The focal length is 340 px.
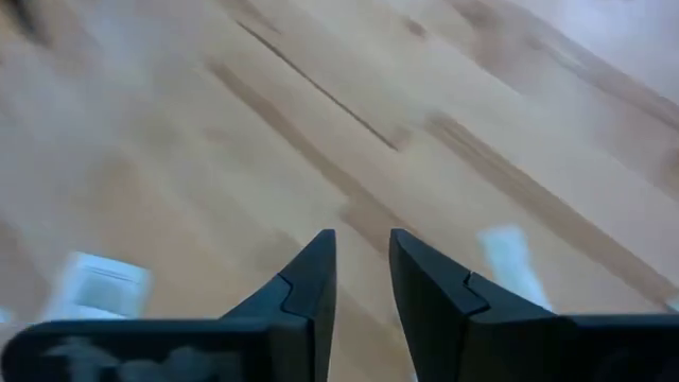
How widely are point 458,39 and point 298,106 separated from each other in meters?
0.124

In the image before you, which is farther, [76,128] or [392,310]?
[76,128]

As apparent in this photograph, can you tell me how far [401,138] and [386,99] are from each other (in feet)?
0.102

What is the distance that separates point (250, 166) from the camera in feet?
0.777

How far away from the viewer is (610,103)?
8.79 inches

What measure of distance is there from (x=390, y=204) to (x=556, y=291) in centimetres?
10.6

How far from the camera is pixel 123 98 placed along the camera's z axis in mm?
262

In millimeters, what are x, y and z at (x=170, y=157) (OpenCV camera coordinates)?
(-119, -23, 245)

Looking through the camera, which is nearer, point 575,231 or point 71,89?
point 575,231

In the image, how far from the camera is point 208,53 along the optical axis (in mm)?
265

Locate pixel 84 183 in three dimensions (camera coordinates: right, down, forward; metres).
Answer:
(-0.181, -0.005, 0.245)

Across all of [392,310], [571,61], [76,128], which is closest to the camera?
[392,310]

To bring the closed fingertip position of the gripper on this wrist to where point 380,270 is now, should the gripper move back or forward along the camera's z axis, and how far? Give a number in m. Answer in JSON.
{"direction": "forward", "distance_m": 0.101}

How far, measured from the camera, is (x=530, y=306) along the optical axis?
0.063 m

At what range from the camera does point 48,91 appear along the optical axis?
27.0 centimetres

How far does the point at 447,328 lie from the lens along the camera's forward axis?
0.068 m

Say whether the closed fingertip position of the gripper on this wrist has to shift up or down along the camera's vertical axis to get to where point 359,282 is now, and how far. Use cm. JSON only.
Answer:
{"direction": "down", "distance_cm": 3.7}

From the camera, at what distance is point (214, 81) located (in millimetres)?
258

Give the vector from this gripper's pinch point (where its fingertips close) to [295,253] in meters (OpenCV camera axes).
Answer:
(-0.037, 0.021, 0.109)

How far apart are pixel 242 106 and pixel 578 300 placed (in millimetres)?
245

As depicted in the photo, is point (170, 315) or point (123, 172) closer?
point (170, 315)

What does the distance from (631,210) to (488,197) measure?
0.083m

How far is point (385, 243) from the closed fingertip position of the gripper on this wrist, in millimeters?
107

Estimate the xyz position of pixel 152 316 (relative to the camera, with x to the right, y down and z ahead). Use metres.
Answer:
(-0.116, 0.079, 0.216)

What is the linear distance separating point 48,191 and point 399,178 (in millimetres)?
248

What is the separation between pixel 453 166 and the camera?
0.731ft

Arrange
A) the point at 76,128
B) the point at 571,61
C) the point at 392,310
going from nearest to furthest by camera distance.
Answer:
the point at 392,310 → the point at 571,61 → the point at 76,128
